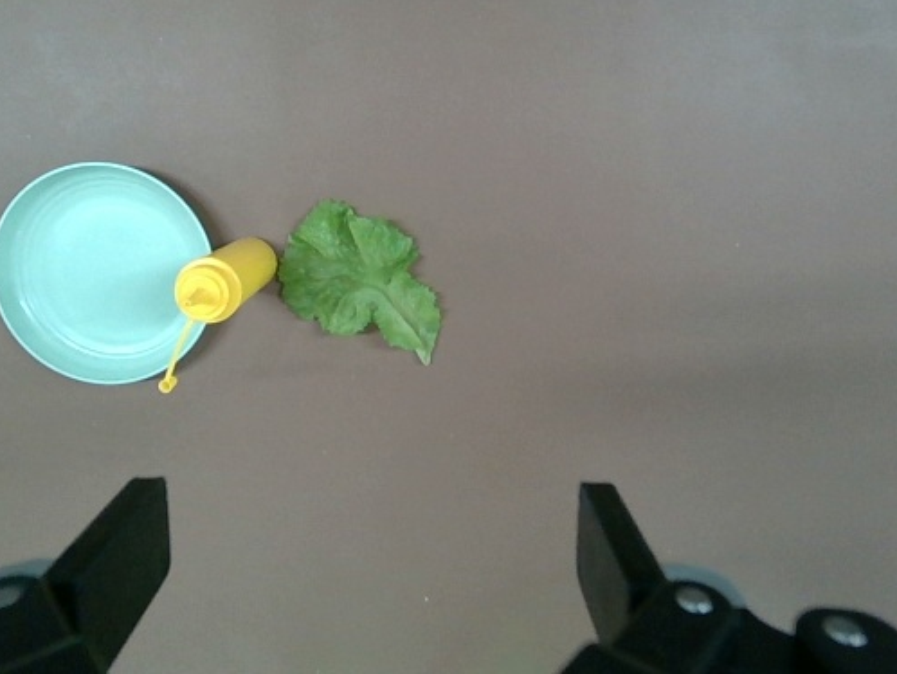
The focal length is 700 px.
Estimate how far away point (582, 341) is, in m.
0.64
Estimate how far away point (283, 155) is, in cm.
61.9
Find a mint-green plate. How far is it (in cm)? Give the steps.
Pixel: (94, 240)
Opposite edges: (59, 371), (127, 168)
Apparent size = √((127 − 59)² + (371 − 168)²) = 214 px
True size ≈ 19.5 cm
Depth = focal length × true size / apparent size = 700 × 19.5 / 214 = 63.8 cm
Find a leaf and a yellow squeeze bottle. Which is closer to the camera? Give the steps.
Leaf: at (343, 273), depth ≈ 62.5 cm
Yellow squeeze bottle: at (215, 285), depth ≈ 48.2 cm
Comparison: 48.2 < 62.5
Closer: yellow squeeze bottle
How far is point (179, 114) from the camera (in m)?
0.61
